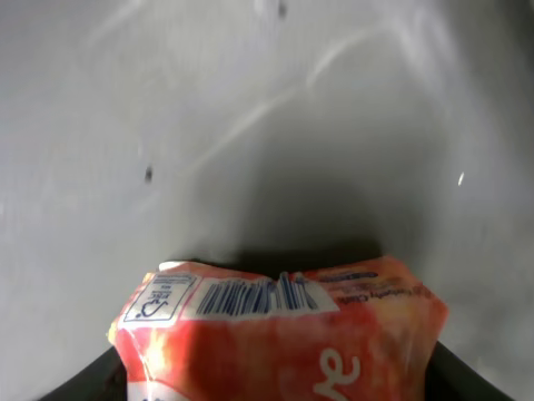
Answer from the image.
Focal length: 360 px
**Could you tell me how far to the left or right the packet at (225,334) is from the fingers (metres)?**
0.008 m left

**What is the distance between the camera and the packet (metres)?**
~0.061 m

